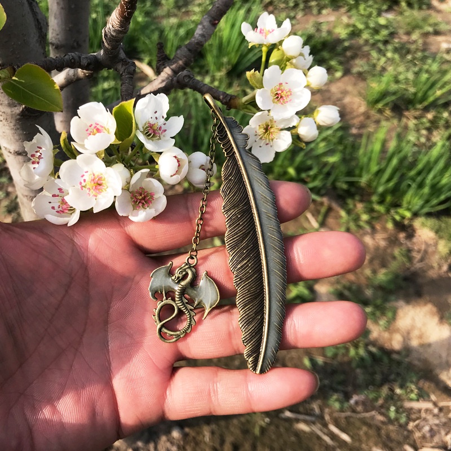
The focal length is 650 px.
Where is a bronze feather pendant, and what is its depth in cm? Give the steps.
Position in the image: (251, 245)
Edges: (211, 96), (269, 367)
Span in pixels = √((269 − 211)² + (367 − 96)²) = 277 px
Real span ≈ 11.0 cm
Depth = focal length × real span / span in pixels = 650 × 11.0 / 277 = 25.8 cm
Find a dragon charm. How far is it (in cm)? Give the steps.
Position in the image: (179, 297)
Edges: (164, 341), (193, 265)
Span in pixels = √((193 − 164)² + (341 − 265)²) = 81 px
Real span ≈ 3.2 cm
Depth = focal length × real span / span in pixels = 650 × 3.2 / 81 = 25.7 cm
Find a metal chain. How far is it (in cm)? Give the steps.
Position in the image: (204, 192)
Edges: (192, 265), (217, 118)
Span in pixels = √((217 − 192)² + (265 − 118)²) = 149 px
Real span ≈ 6.0 cm
Depth = focal length × real span / span in pixels = 650 × 6.0 / 149 = 26.2 cm
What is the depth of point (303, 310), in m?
0.260
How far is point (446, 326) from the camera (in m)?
0.347
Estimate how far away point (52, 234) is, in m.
0.255
